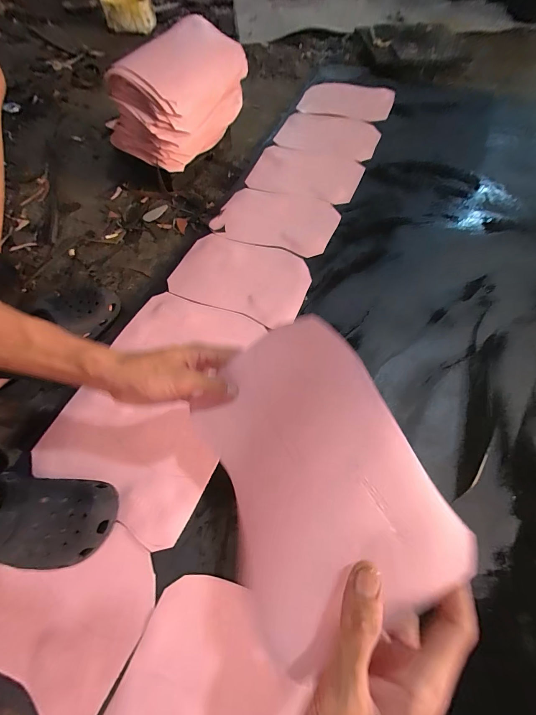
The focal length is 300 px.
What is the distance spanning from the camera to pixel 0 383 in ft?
1.614

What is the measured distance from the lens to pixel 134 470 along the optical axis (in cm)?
45.1

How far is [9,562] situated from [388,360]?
24.17 inches

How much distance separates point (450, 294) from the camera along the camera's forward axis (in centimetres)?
58.9

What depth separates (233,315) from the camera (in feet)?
1.938

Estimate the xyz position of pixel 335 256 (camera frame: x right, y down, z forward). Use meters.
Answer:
(0.145, -0.216, 0.647)

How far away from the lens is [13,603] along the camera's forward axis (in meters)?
0.387

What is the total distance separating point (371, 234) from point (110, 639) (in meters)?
0.804

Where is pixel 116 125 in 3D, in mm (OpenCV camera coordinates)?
(-359, -548, 714)

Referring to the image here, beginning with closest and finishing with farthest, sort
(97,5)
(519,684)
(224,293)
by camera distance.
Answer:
(519,684)
(224,293)
(97,5)

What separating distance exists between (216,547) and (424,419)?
0.367 meters

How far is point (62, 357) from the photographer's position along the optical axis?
28.5cm

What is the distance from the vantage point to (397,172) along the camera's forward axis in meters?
0.763

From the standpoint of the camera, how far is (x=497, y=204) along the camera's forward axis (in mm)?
699

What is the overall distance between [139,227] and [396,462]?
761 millimetres

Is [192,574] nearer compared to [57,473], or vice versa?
[192,574]

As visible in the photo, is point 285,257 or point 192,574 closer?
point 192,574

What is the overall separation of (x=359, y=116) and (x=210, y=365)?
94.3 cm

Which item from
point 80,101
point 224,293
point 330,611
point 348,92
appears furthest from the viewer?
point 80,101

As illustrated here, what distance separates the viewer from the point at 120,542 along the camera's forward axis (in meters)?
0.410

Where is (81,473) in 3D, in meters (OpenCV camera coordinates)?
(-0.280, 0.175, 0.453)

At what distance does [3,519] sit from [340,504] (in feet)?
1.399
